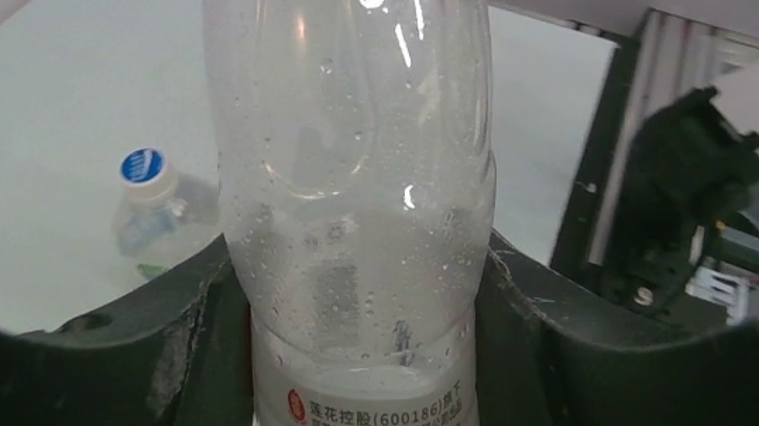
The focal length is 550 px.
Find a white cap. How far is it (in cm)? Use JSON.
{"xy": [147, 172], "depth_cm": 31.5}
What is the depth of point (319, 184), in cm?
10.0
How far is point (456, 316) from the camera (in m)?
0.102
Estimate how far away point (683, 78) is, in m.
0.621
